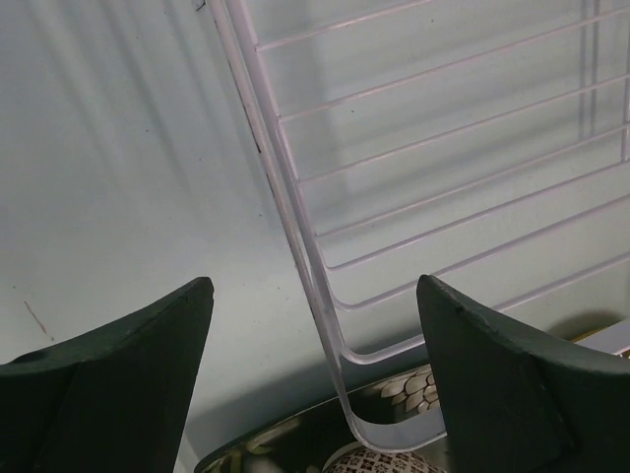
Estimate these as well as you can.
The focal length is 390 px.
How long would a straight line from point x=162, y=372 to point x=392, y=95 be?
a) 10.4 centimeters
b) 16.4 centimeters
b
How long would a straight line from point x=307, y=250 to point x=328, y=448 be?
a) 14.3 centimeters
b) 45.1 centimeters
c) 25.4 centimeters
a
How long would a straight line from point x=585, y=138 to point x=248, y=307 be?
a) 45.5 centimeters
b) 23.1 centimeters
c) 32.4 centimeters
b
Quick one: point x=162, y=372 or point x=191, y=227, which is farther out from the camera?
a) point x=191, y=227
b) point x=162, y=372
a
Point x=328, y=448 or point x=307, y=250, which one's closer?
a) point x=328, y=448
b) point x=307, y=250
b
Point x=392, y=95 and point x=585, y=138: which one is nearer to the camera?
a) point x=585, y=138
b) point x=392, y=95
b
